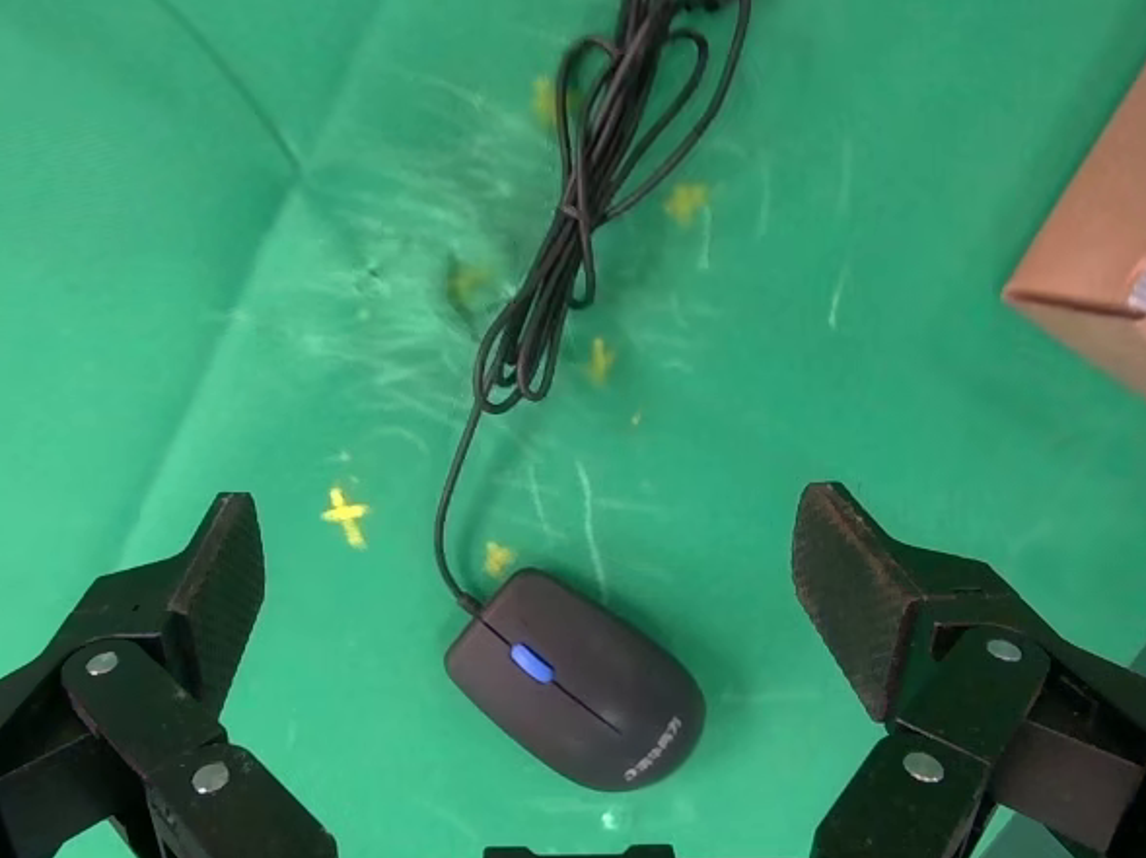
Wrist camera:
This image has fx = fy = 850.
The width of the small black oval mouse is 0.060m.
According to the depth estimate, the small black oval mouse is 0.305m from the camera.
